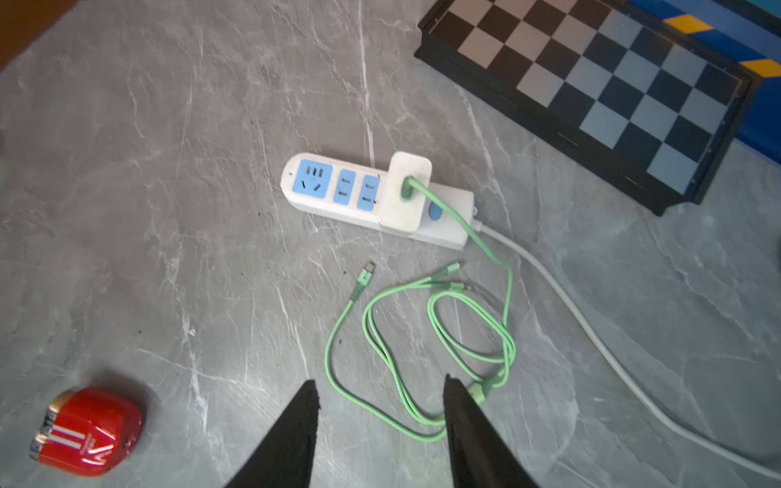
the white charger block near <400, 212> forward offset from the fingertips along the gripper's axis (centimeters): 13
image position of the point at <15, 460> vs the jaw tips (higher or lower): lower
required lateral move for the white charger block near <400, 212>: right
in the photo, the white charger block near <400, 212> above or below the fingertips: above
